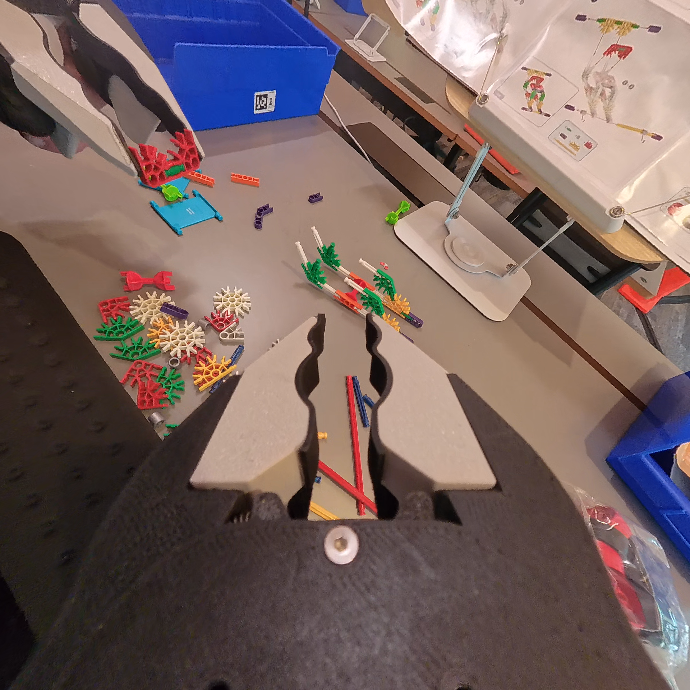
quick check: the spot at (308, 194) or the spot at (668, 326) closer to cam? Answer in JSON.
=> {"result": "spot at (308, 194)"}
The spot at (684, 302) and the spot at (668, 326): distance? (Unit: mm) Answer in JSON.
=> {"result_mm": 554}
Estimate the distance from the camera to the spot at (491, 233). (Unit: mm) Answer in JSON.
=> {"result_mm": 543}
